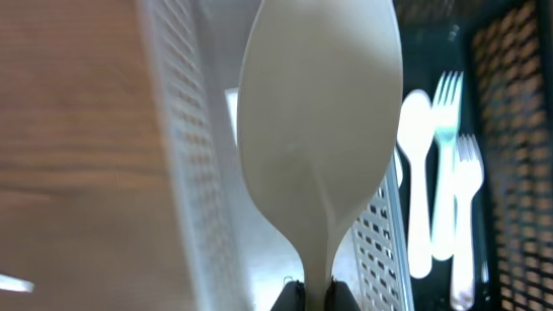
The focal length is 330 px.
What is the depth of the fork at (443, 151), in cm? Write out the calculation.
Actual span ≈ 16.2 cm
Edge pixels: (438, 259), (448, 73)
Apparent span = sqrt((448 - 438)^2 + (259 - 73)^2) = 186 px
Depth = focal length * actual span / apparent span = 330 * 16.2 / 186 = 28.7 cm
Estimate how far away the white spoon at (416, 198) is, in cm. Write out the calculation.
Actual span ≈ 16.2 cm
Edge pixels: (416, 90), (416, 278)
Apparent span = 278 - 90 = 188 px
Depth = focal length * actual span / apparent span = 330 * 16.2 / 188 = 28.4 cm
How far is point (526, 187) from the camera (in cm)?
24.6
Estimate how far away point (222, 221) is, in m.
0.26
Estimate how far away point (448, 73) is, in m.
0.28
